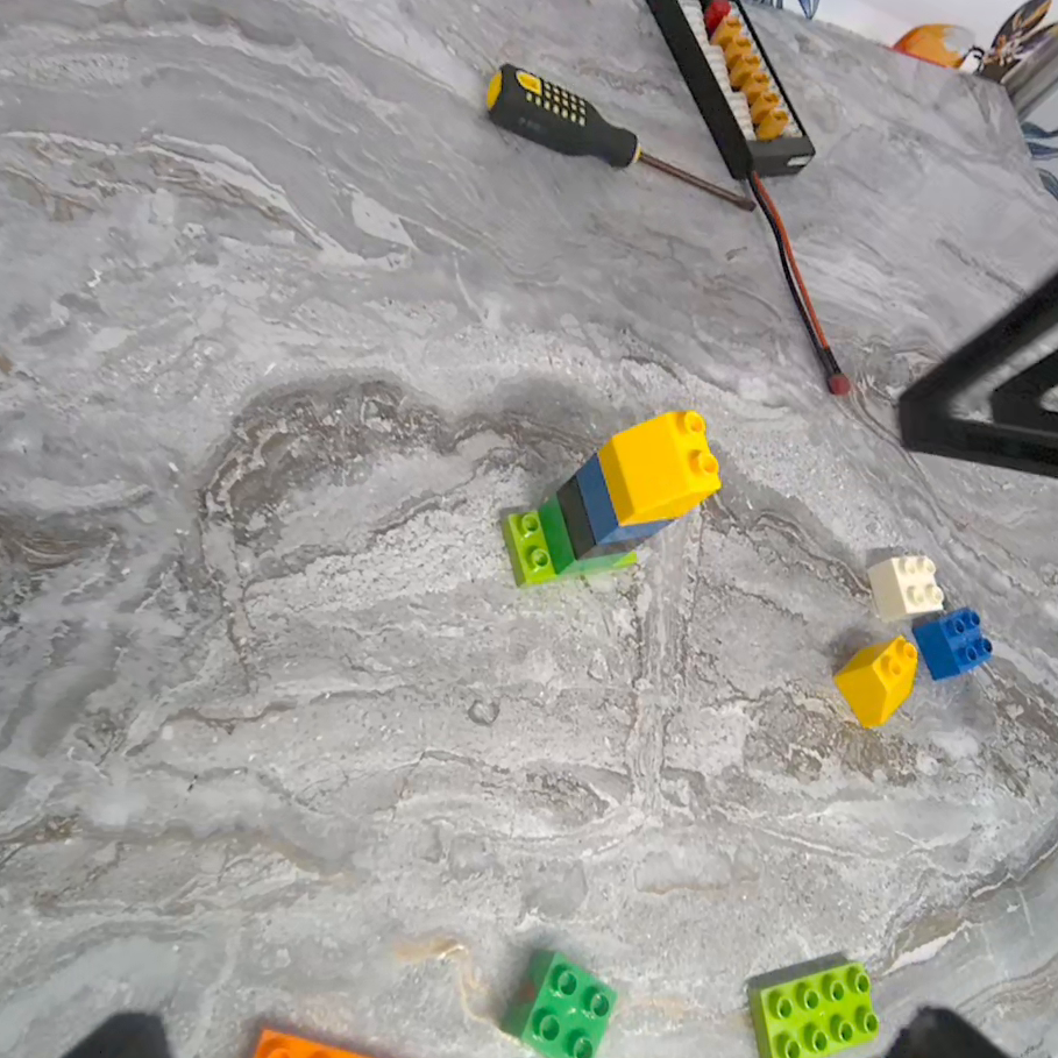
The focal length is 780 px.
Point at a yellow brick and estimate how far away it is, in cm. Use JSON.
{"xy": [660, 464], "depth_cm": 30.3}
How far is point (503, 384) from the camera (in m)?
0.390
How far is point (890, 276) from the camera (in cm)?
56.5
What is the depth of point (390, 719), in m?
0.320
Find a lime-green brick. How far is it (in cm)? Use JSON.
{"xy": [815, 1017], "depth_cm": 35.4}
